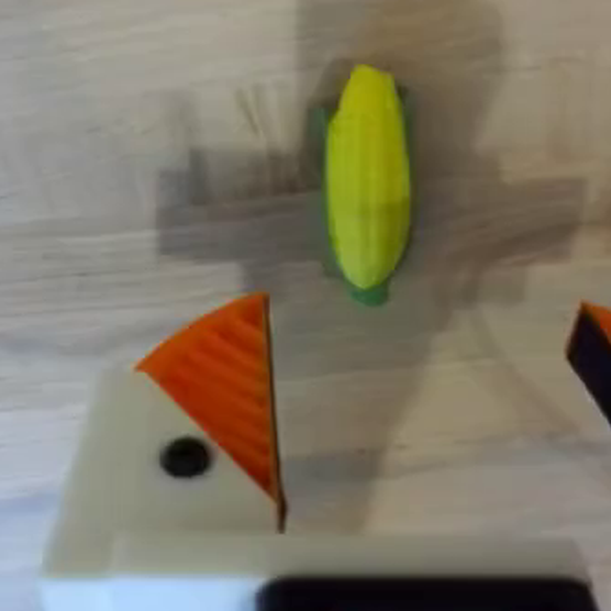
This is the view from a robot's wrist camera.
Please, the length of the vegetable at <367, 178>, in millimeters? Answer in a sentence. Along its longest axis, the vegetable at <367, 178> measures 93 millimeters.
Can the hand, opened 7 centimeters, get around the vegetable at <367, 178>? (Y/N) Y
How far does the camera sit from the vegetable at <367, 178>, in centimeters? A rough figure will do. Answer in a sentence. The vegetable at <367, 178> appears at a camera distance of 25 centimeters.
